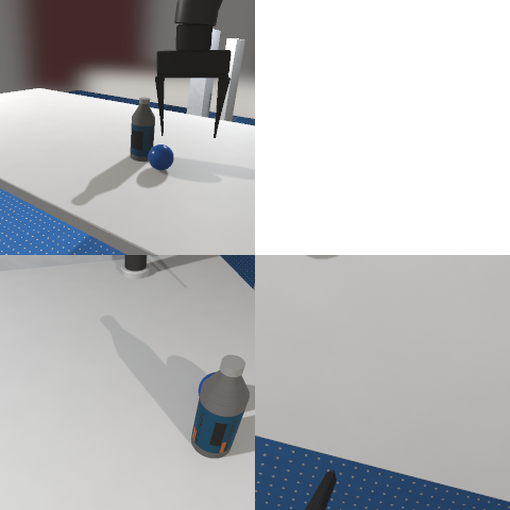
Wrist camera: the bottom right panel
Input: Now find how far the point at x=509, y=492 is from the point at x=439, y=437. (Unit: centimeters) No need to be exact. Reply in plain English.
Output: The 3D distance between the point at x=439, y=437 and the point at x=509, y=492 comes to 10 centimeters.
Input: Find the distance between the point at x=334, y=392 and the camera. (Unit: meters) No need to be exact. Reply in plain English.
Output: The z-distance from the camera to the point at x=334, y=392 is 0.34 meters.
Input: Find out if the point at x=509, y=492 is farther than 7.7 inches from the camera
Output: Yes.
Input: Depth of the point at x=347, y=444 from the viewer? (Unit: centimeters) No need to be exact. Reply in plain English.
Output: Measured from the camera, the point at x=347, y=444 is 36 centimeters away.
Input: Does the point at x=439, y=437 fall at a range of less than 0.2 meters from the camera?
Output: No.
